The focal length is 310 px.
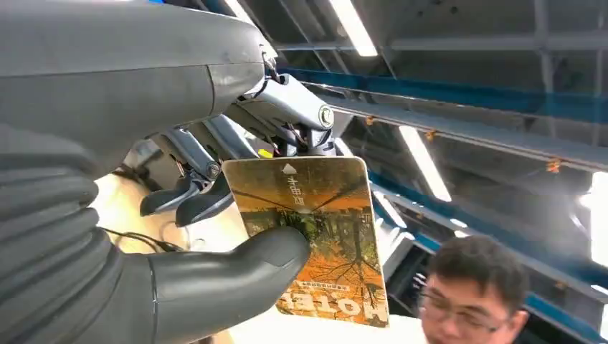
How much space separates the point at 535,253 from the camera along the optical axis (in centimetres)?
370.2
